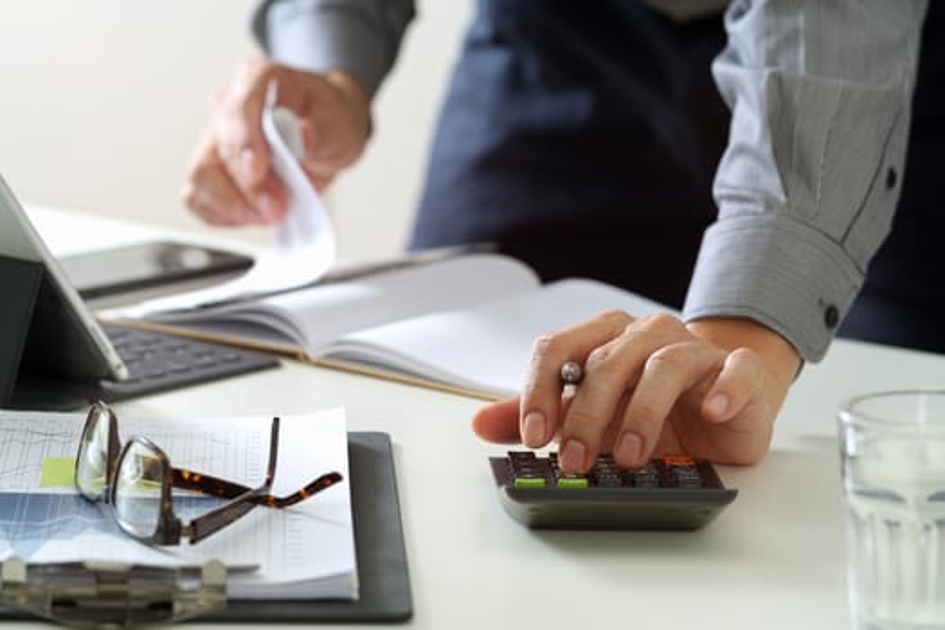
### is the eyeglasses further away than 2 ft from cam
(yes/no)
yes

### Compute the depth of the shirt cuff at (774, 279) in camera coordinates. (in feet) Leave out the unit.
4.9

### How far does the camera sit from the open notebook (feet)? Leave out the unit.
5.4

